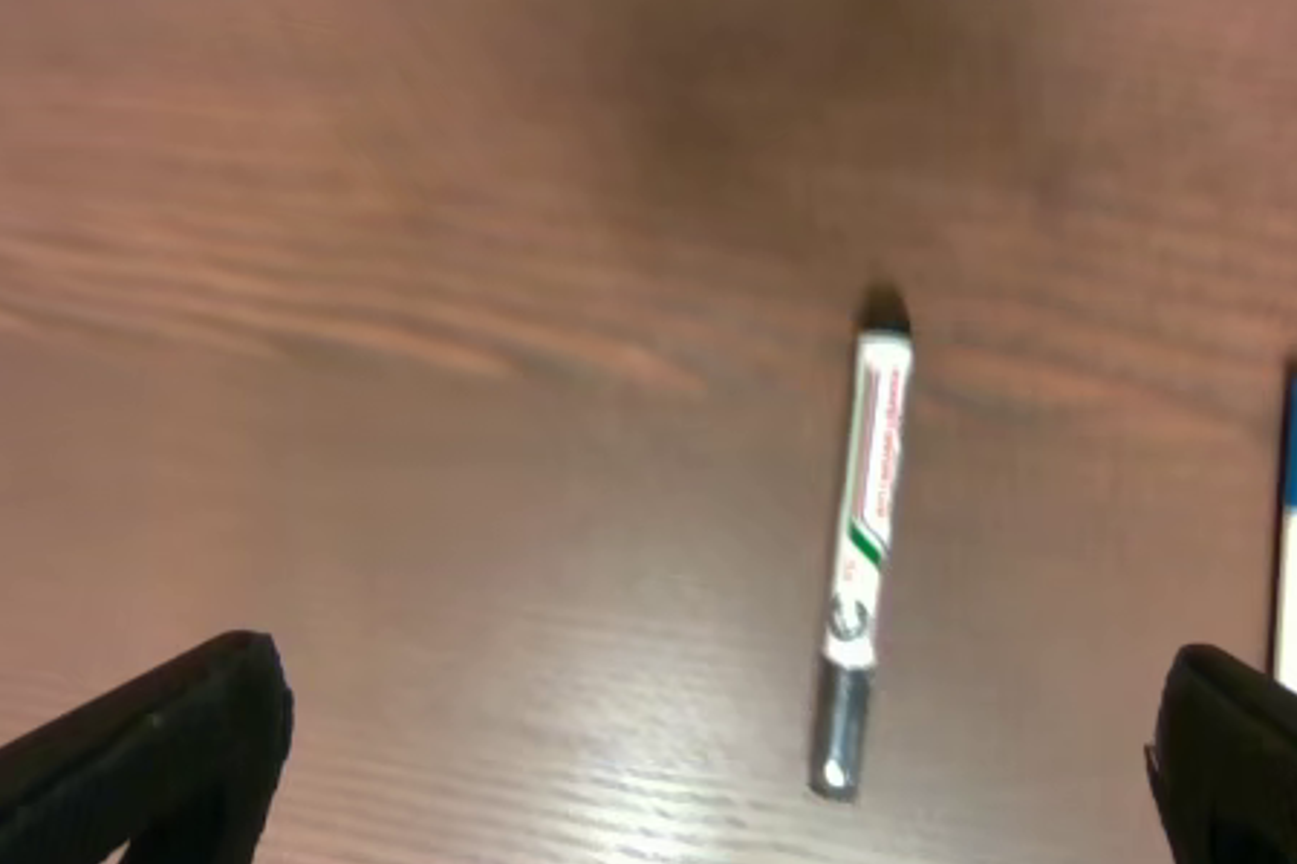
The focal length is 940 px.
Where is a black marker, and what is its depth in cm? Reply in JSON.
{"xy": [885, 345], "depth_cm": 27.0}
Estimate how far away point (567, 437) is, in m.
0.291
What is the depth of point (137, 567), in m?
0.296
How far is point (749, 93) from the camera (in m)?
0.295
